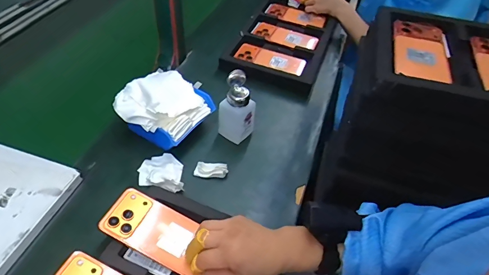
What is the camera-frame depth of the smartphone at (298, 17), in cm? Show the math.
Edges: (266, 8), (324, 24)
Real size across the view ≈ 17.2 cm
Apparent size = √((324 − 266)² + (24 − 8)²) = 60 px
Focal length ≈ 350 px
Distance = focal length × real size / apparent size = 350 × 17.2 / 60 = 100.3 cm
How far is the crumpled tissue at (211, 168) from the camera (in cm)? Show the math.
Edges: (194, 169), (228, 171)
Real size across the view ≈ 5.9 cm
Apparent size = √((228 − 194)² + (171 − 169)²) = 34 px
Distance = focal length × real size / apparent size = 350 × 5.9 / 34 = 60.7 cm
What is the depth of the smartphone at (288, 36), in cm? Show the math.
Edges: (253, 28), (316, 46)
Real size across the view ≈ 16.9 cm
Apparent size = √((316 − 253)² + (46 − 28)²) = 66 px
Distance = focal length × real size / apparent size = 350 × 16.9 / 66 = 89.6 cm
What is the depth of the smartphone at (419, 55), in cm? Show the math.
Edges: (422, 23), (422, 79)
Real size across the view ≈ 8.4 cm
Apparent size = 79 − 23 = 56 px
Distance = focal length × real size / apparent size = 350 × 8.4 / 56 = 52.5 cm
